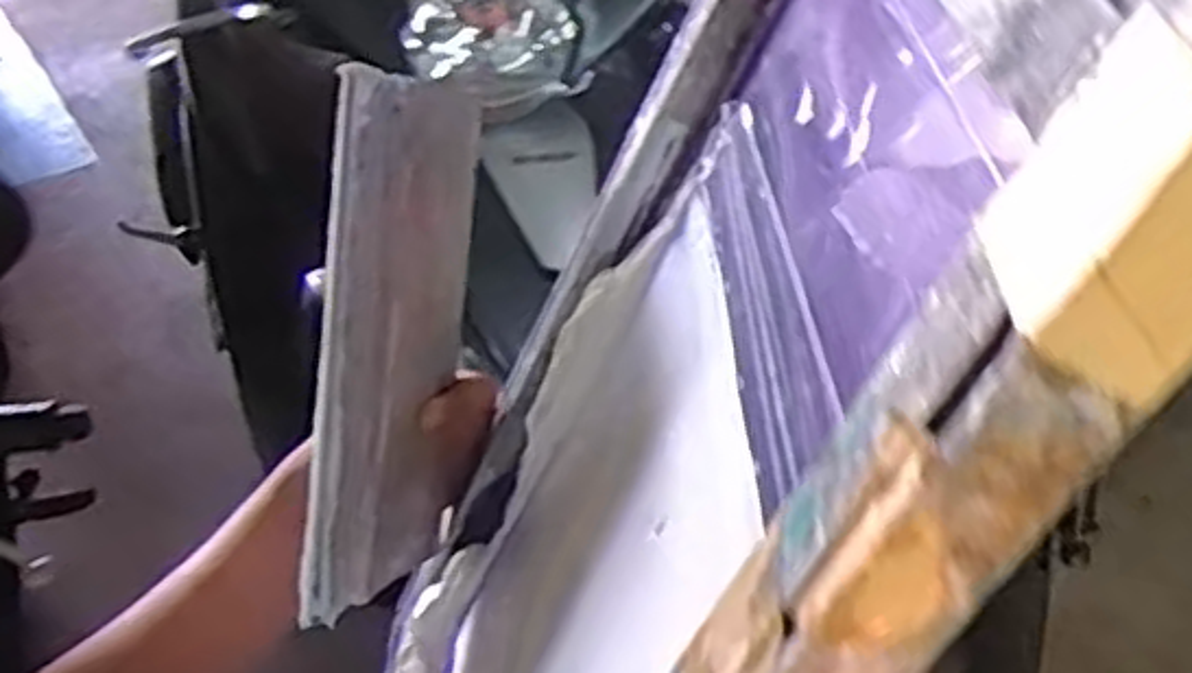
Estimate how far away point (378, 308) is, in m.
0.59
